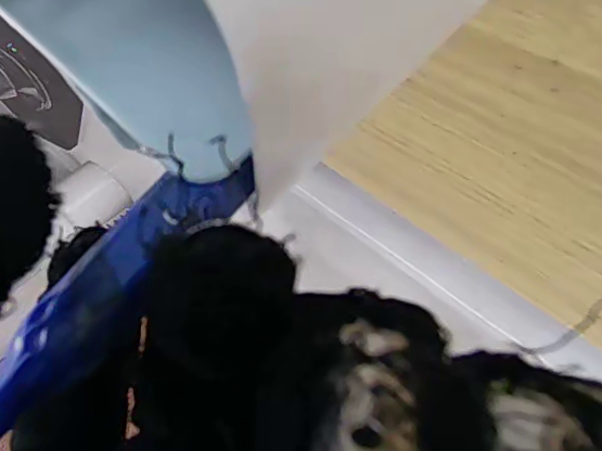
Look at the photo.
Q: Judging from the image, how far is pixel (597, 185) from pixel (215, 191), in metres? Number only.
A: 0.165
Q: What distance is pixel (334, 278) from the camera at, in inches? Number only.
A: 14.6
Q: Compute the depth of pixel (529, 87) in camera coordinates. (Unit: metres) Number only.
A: 0.208
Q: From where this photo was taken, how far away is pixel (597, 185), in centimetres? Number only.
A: 22.2
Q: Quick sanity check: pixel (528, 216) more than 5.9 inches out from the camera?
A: yes
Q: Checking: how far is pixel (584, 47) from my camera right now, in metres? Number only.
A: 0.183
